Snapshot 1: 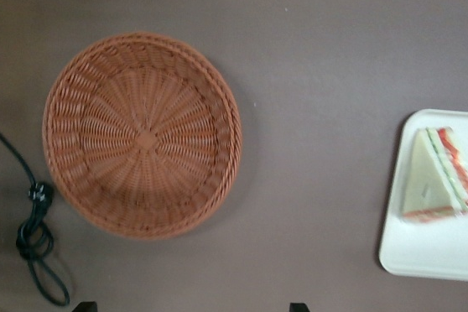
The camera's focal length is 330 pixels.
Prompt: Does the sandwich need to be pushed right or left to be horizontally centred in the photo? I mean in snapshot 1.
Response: Left.

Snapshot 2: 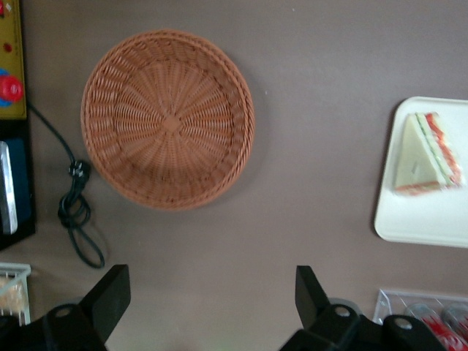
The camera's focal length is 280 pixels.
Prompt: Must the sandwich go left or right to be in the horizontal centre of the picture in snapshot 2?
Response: Left.

